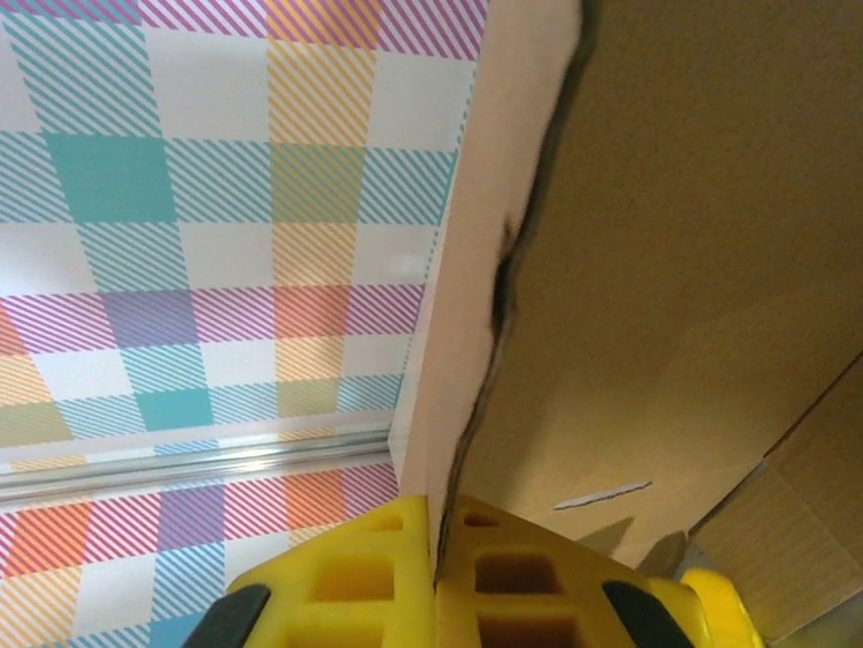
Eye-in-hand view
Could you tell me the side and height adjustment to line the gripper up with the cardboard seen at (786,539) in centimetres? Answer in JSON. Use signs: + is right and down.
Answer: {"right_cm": 13.6, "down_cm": 8.9}
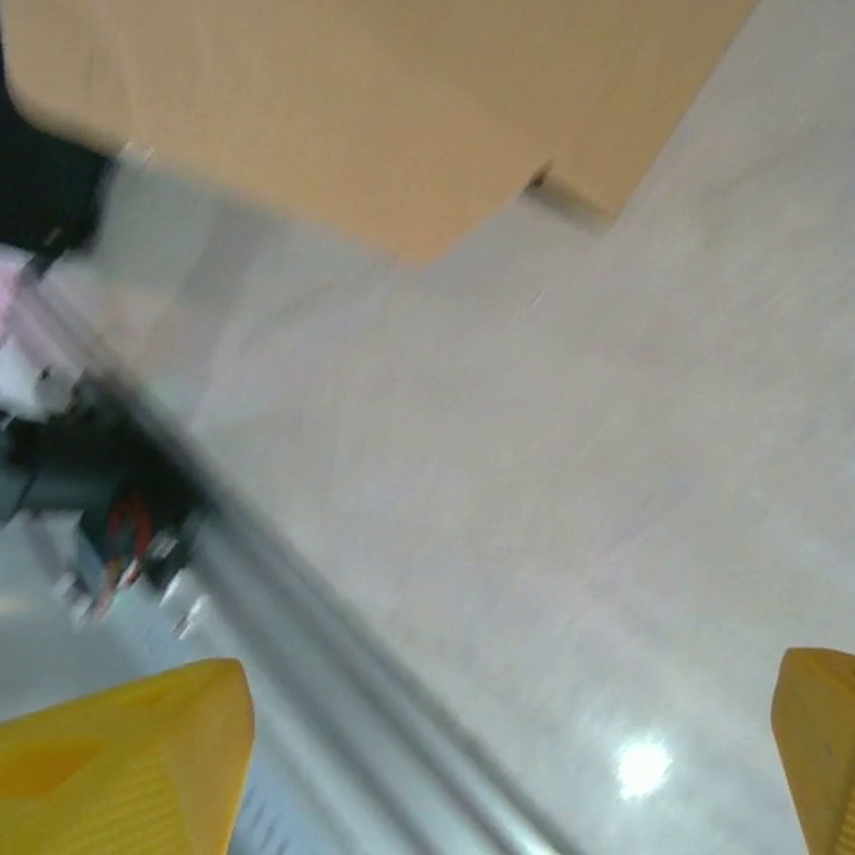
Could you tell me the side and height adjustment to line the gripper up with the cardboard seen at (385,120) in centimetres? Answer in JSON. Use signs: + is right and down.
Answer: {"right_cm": -3.1, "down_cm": -6.5}
